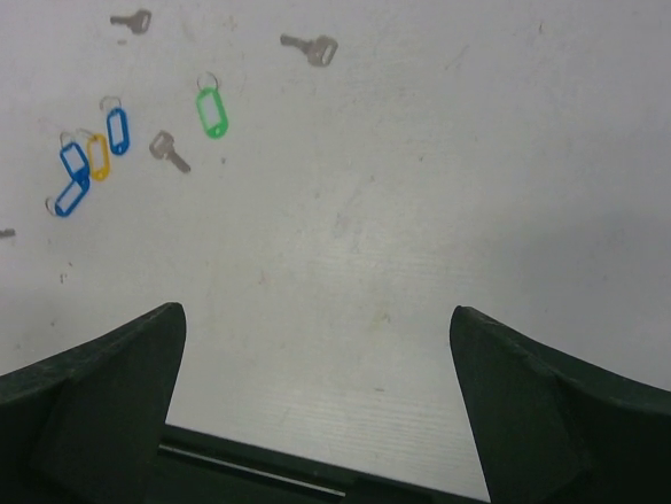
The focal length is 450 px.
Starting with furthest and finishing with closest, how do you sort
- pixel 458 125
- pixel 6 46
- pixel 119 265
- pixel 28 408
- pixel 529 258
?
pixel 6 46, pixel 119 265, pixel 458 125, pixel 529 258, pixel 28 408

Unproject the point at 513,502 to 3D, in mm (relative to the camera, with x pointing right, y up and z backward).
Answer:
(40, -57, -102)

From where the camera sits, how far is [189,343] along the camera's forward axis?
36.6 cm

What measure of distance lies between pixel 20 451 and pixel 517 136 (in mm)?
312

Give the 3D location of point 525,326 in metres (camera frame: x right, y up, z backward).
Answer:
(0.120, -0.047, -0.286)

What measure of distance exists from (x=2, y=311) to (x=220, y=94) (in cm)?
31.2

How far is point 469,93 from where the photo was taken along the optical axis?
320 millimetres

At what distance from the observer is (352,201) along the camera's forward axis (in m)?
0.34

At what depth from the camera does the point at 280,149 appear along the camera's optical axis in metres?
0.36

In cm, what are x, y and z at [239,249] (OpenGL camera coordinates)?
(-7.8, 0.2, -36.3)

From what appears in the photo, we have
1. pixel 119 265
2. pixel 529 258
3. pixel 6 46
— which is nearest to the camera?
pixel 529 258

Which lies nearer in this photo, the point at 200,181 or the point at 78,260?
the point at 200,181

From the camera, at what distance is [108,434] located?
0.09 meters

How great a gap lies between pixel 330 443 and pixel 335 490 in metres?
0.03

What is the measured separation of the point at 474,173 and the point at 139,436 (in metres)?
0.27

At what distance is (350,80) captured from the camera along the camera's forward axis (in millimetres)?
352

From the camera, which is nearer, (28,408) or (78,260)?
(28,408)

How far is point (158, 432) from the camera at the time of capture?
12.5 cm

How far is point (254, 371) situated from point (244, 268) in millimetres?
81

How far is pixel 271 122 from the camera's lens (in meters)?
0.37

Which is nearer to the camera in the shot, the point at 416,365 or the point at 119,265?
the point at 416,365

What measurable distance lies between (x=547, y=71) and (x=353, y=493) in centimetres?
31.5

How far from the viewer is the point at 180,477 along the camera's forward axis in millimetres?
352
